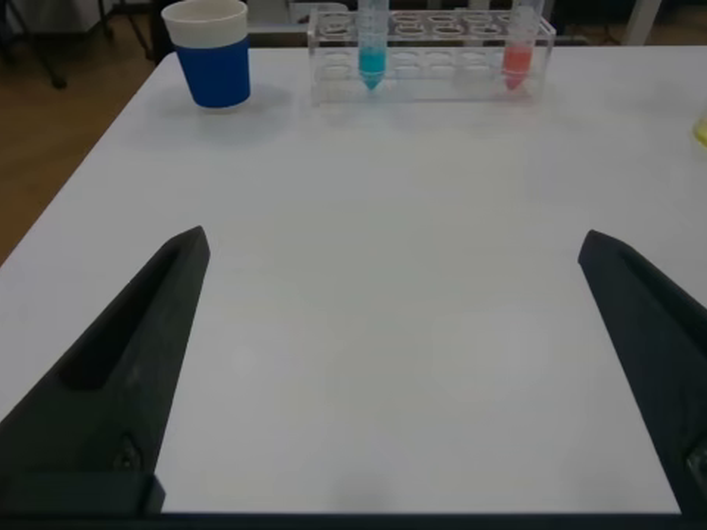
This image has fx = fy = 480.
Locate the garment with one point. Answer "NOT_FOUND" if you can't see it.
NOT_FOUND
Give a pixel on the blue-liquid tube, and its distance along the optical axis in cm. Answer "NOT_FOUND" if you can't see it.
(371, 43), 46 cm
